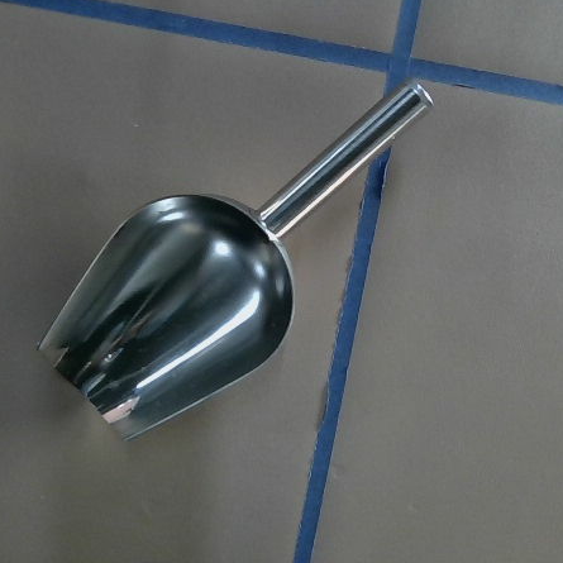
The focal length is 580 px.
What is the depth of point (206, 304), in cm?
29.5
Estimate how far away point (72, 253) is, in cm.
32.5
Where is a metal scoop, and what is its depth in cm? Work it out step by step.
Pixel: (182, 304)
Endpoints: (85, 394), (414, 82)
Size in pixels = sqrt((414 - 85)**2 + (394 - 82)**2) = 453 px
Physical size ~ 23.5 cm
Distance from the camera = focal length * physical size / size in pixels = 580 * 23.5 / 453 = 30.1 cm
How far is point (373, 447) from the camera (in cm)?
33.6
